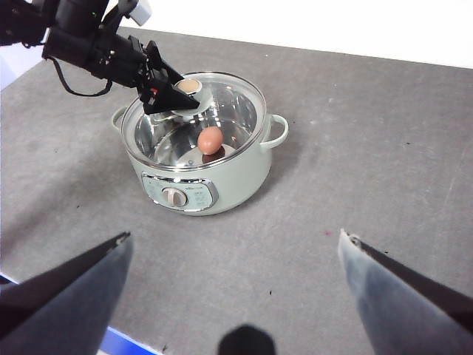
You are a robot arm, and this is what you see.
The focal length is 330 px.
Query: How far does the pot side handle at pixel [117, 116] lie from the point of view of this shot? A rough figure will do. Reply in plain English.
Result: The depth is 59 cm.
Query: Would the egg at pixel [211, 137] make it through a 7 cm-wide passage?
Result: yes
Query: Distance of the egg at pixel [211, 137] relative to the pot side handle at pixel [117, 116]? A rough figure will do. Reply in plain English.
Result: Around 17 cm.
